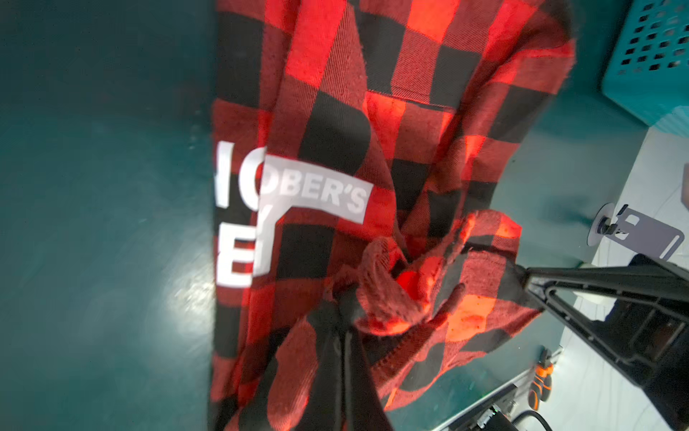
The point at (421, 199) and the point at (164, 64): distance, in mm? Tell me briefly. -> It comes to 180 mm.
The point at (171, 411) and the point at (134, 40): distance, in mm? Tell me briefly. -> It comes to 213 mm.
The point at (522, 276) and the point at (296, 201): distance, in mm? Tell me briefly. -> It comes to 175 mm.
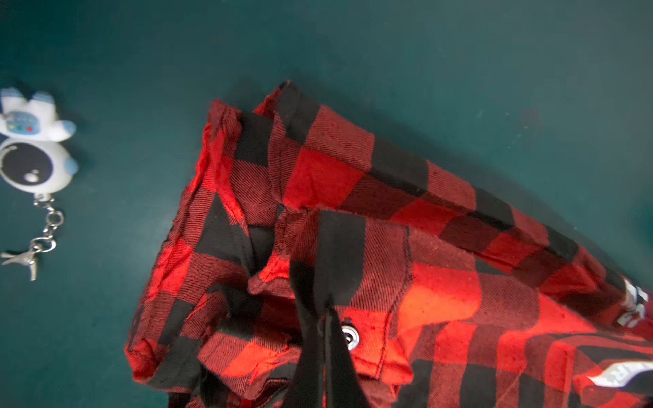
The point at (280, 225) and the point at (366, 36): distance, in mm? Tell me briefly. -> It comes to 117 mm.
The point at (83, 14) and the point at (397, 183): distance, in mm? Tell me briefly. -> It comes to 182 mm.
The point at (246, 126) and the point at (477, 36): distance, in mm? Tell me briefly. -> It comes to 156 mm.
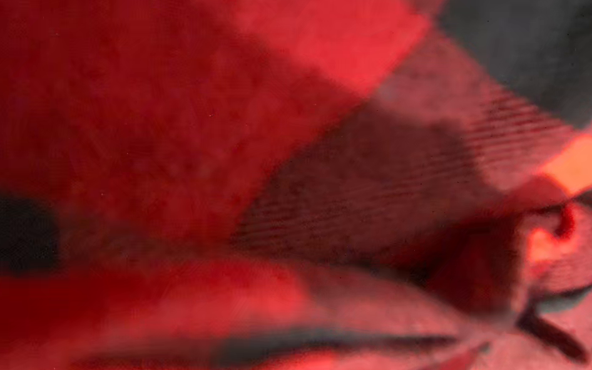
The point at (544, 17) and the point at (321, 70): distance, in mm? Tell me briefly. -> It comes to 25 mm.
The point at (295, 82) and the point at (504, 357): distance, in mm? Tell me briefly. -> It comes to 75 mm.
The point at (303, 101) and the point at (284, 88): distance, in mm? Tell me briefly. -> It comes to 3 mm.
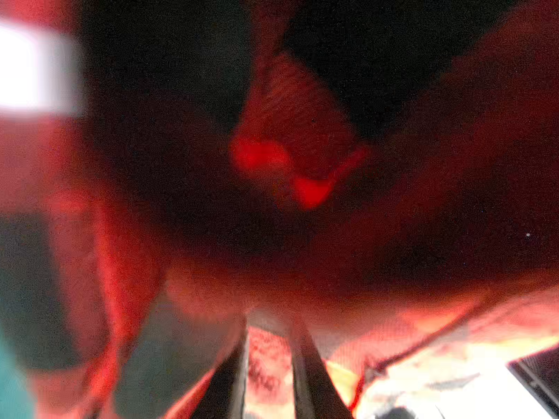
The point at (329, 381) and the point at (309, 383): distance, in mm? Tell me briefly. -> It comes to 6 mm.
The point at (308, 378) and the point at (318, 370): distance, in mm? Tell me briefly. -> It comes to 4 mm.
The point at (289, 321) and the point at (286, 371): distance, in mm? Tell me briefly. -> It comes to 32 mm.
